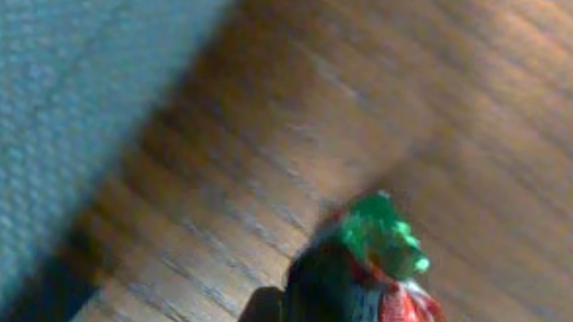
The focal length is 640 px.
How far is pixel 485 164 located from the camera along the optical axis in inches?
4.12

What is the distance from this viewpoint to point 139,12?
10.3 centimetres

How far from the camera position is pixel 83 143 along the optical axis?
4.20 inches

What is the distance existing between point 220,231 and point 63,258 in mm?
28

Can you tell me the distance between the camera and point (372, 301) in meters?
0.103

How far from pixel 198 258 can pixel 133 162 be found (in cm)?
2.0

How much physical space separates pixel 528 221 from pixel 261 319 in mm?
51

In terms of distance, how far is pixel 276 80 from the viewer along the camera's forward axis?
10.4cm

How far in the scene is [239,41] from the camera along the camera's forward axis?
10.3 centimetres

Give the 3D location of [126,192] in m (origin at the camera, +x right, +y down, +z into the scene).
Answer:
(-0.027, 0.005, 0.109)

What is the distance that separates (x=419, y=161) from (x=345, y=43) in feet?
0.075

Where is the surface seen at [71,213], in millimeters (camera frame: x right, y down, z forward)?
(-37, 9, 110)

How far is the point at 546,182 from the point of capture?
0.105 meters

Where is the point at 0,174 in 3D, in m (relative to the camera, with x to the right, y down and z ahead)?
(-0.048, 0.002, 0.107)

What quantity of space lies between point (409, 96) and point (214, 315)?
5.0 cm

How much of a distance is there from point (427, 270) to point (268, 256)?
0.027 metres

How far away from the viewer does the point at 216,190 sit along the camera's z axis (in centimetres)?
10.8

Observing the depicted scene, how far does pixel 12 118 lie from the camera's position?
0.347 ft
